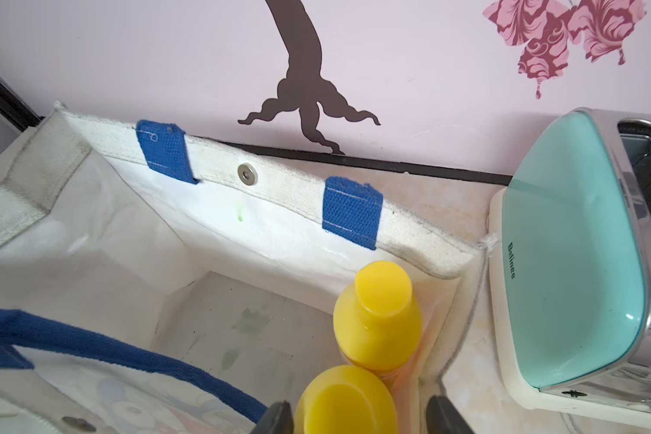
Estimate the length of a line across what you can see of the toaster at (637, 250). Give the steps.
Physical size ~ 28.1 cm
Edge pixels: (637, 114), (637, 425)
Size in the image = 425 - 114 = 311 px
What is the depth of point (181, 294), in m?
0.363
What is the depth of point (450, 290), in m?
0.166
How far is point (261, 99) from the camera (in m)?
0.490
